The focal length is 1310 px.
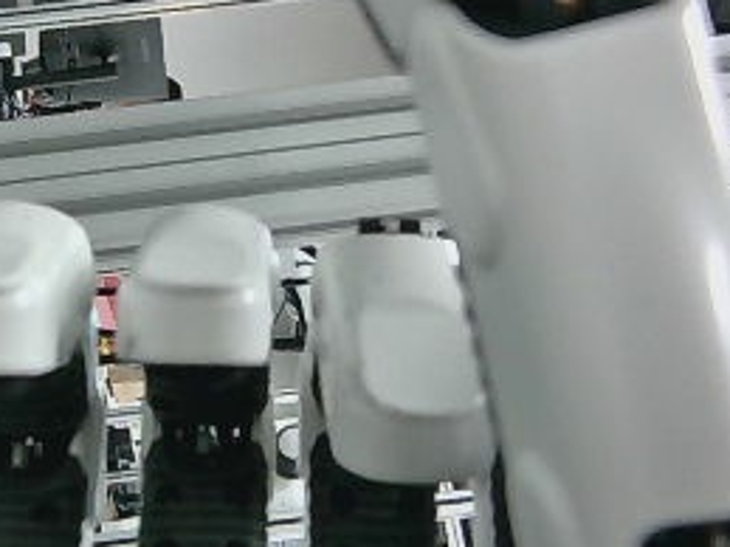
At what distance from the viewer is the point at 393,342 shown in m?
0.185

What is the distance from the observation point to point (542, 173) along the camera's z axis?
0.102 m

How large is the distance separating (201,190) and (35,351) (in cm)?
36.5

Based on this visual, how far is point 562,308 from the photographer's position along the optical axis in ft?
0.332

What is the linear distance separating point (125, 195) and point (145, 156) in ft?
0.059

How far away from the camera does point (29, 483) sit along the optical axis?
0.619 feet

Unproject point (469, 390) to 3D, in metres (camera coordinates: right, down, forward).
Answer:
(0.014, 0.016, 0.182)

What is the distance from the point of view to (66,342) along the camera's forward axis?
14.9 cm

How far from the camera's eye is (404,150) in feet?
1.693

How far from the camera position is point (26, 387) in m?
0.170

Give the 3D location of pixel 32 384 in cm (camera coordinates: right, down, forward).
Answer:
(-4.4, 1.5, 17.2)

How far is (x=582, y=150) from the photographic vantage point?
10.2 centimetres

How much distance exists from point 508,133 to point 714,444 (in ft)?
0.090

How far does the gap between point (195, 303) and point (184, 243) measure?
0.013m

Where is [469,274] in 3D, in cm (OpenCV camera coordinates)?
(0.8, 0.0, 10.9)

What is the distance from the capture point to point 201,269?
0.191 metres

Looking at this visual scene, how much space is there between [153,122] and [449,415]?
1.178 ft
